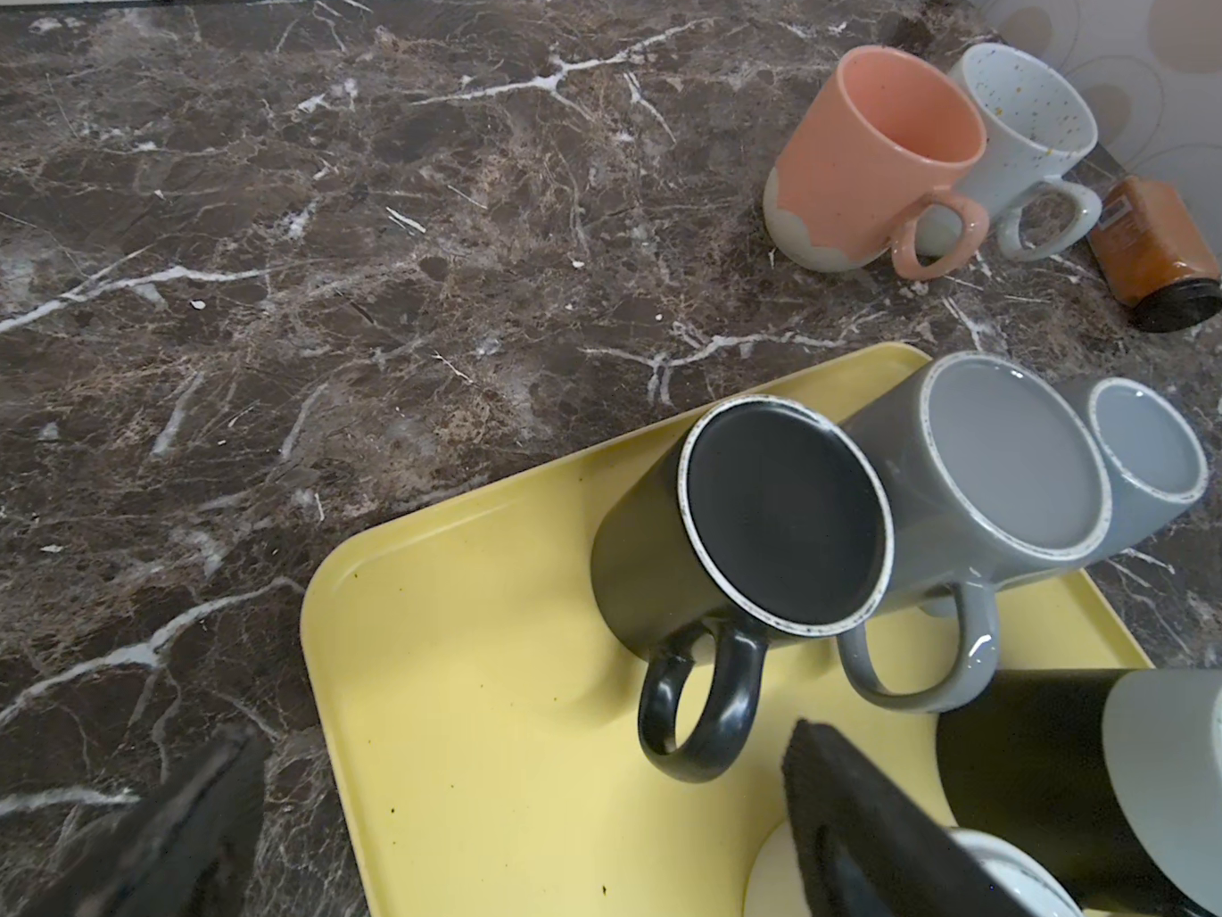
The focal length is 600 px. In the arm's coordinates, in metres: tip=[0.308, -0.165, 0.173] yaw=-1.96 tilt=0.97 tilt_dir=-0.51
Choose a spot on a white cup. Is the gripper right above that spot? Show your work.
White cup: pixel (776, 904)
Going straight down, the gripper lands at: (445, 768)
Error right in the image ≈ 0.124 m
Error up in the image ≈ -0.042 m
Image right, in the arm's axes = (cos(yaw), sin(yaw)) = (cos(-1.96), sin(-1.96)) = (-0.379, -0.925)
Image up, in the arm's axes = (-sin(yaw), cos(yaw)) = (0.925, -0.379)
Move = error right × image right + error up × image up = 0.124 × (-0.379, -0.925) + (-0.042) × (0.925, -0.379) = (-0.086, -0.099) m
New position = tip + move = (0.308, -0.165) + (-0.086, -0.099) = (0.222, -0.264) m
Length of the move = √((-0.086)² + (-0.099)²) = 0.131 m
Lined up (within 0.02 m)? 0.131 ≥ 0.02, so no
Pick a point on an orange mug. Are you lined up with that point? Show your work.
Orange mug: pixel (871, 158)
Going straight down, the gripper lands at: (445, 768)
Error right in the image ≈ 0.204 m
Error up in the image ≈ 0.269 m
Image right, in the arm's axes = (cos(yaw), sin(yaw)) = (cos(-1.96), sin(-1.96)) = (-0.379, -0.925)
Image up, in the arm's axes = (-sin(yaw), cos(yaw)) = (0.925, -0.379)
Move = error right × image right + error up × image up = 0.204 × (-0.379, -0.925) + 0.269 × (0.925, -0.379) = (0.172, -0.291) m
New position = tip + move = (0.308, -0.165) + (0.172, -0.291) = (0.480, -0.456) m
Length of the move = √(0.172² + (-0.291)²) = 0.338 m
Lined up (within 0.02 m)? 0.338 ≥ 0.02, so no
